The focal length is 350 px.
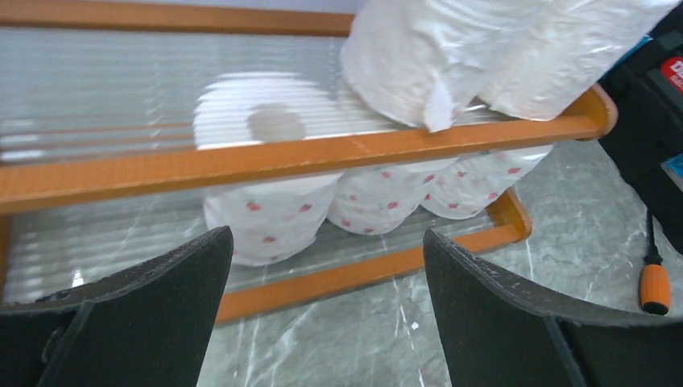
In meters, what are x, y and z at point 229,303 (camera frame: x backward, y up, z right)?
(-0.274, -0.085, -0.088)

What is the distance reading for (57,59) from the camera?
20.4 centimetres

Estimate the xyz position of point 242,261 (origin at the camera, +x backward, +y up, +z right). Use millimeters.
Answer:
(-301, -57, -85)

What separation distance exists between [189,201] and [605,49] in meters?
0.352

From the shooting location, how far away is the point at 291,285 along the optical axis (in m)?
0.294

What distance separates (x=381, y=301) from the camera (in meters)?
0.333

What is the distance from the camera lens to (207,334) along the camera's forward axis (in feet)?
0.403

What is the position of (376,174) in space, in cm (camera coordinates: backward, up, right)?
(-25.5, 1.5, 2.6)

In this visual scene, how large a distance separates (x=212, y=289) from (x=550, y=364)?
10.6cm

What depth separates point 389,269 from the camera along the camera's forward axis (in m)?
0.326

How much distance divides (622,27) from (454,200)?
0.609 ft

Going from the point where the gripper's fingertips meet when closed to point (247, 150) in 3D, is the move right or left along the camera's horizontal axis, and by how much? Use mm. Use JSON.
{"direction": "left", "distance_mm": 45}

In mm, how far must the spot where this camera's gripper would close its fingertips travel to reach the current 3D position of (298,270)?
186

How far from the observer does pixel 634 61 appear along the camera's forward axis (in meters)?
0.491

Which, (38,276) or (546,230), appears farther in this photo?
(546,230)

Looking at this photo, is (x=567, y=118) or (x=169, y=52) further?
(x=567, y=118)

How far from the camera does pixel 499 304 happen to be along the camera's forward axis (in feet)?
0.258

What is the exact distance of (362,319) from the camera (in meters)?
0.319

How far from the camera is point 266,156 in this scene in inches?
7.53

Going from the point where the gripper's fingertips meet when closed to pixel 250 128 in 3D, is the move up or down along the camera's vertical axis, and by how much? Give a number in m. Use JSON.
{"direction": "up", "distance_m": 0.062}

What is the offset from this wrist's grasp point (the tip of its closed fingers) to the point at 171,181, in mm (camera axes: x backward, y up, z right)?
(-20, 25, -76)

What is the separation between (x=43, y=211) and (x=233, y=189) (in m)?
0.209

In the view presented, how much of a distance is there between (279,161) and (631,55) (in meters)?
0.573

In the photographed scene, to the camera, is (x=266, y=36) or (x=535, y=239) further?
(x=535, y=239)

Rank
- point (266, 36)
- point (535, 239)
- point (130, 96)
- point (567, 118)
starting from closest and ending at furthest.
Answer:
point (130, 96) < point (266, 36) < point (567, 118) < point (535, 239)

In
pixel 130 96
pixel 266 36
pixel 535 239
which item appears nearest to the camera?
pixel 130 96

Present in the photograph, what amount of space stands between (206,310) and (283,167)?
90 mm
